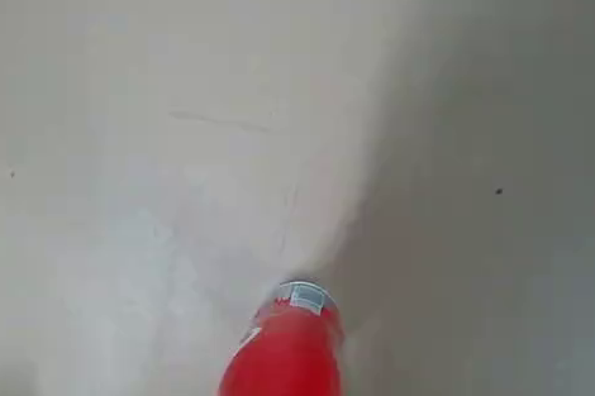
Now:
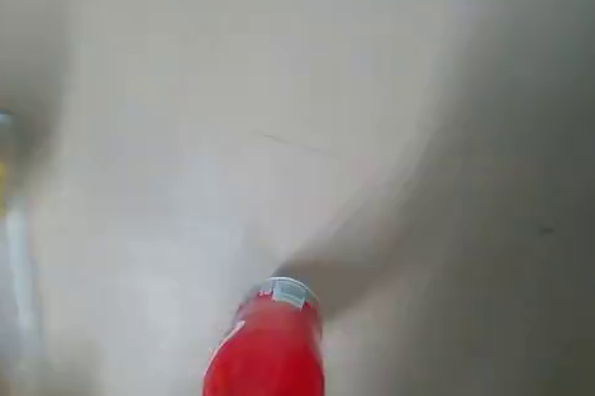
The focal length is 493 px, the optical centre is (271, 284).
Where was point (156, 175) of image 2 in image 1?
[72, 172]
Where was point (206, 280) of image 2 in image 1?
[139, 285]
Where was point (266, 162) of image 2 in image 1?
[191, 148]
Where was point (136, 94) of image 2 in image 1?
[41, 83]
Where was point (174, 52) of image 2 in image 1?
[77, 33]
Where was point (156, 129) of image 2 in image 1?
[67, 121]
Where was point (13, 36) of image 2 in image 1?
out of view
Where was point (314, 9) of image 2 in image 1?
out of view
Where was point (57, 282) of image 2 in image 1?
out of view
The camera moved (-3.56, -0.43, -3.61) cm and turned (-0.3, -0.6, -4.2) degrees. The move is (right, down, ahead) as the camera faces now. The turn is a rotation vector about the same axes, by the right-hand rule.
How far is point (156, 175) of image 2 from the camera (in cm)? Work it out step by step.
In image 1: (72, 172)
Lens distortion: small
With the camera's turn undone = (72, 172) rotated by (0.3, 0.6, 4.2) degrees = (87, 156)
Shift in x = 87 - 156 = -69 px
Pixels from centre = 87 - 271 = -184 px
Depth = (focal length * move right - pixels from centre * move ahead) / shift = (493 * (-3.56) - (-184) * (-3.61)) / (-69) = (-1755.08 - 664.24) / (-69) = -2419.32 / (-69) = 35.1 cm
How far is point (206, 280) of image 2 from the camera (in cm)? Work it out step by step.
In image 1: (139, 285)
Lens distortion: small
With the camera's turn undone = (139, 285) rotated by (0.3, 0.6, 4.2) degrees = (145, 273)
Shift in x = 145 - 206 = -61 px
Pixels from centre = 145 - 271 = -126 px
Depth = (focal length * move right - pixels from centre * move ahead) / shift = (493 * (-3.56) - (-126) * (-3.61)) / (-61) = (-1755.08 - 454.86) / (-61) = -2209.94 / (-61) = 36.2 cm
